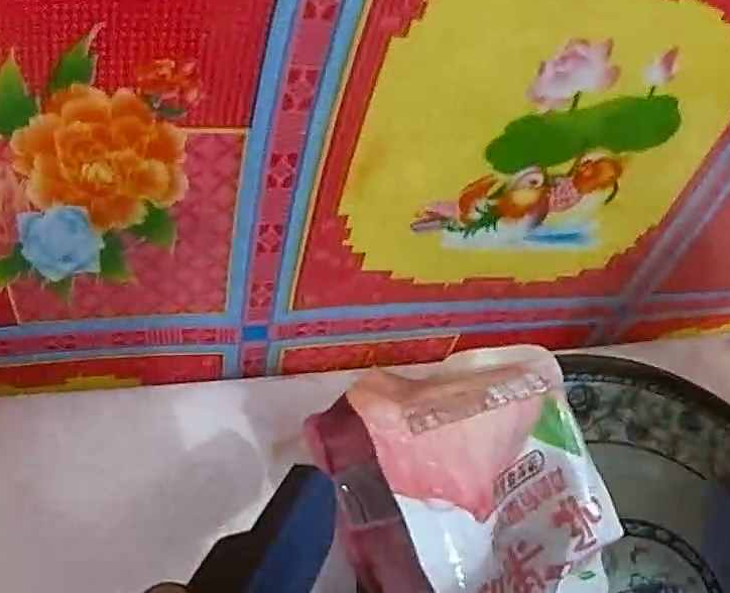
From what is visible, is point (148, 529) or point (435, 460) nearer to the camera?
point (435, 460)

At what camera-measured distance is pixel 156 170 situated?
0.134 meters

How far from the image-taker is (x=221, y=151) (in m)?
0.135

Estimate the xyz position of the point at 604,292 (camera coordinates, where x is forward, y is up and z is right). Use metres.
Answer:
(0.220, 0.002, 0.090)

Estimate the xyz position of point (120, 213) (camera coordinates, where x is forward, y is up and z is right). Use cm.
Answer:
(14.0, 2.0, -6.0)

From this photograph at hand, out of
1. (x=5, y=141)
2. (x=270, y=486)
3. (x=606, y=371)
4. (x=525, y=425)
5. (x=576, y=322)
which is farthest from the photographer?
(x=576, y=322)

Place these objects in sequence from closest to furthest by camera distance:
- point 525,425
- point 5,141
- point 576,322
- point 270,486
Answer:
point 5,141 < point 525,425 < point 270,486 < point 576,322

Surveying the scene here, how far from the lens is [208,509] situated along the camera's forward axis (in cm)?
15.3

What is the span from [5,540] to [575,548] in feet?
0.468

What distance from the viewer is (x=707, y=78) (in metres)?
0.146

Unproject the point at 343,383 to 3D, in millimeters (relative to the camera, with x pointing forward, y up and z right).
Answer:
(191, -27, -7)

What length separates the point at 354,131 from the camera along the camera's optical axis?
0.460 ft

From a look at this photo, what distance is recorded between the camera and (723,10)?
0.128 meters

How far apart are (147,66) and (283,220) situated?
56 mm

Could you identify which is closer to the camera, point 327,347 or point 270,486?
point 270,486

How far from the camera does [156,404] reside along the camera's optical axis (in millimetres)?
170

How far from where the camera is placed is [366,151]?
146mm

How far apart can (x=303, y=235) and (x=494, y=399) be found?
0.065 m

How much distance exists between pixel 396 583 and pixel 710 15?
0.158 m

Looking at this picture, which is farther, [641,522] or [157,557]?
[641,522]

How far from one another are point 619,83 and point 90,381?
178 mm

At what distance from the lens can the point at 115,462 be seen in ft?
0.509

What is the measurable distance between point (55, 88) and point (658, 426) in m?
0.203
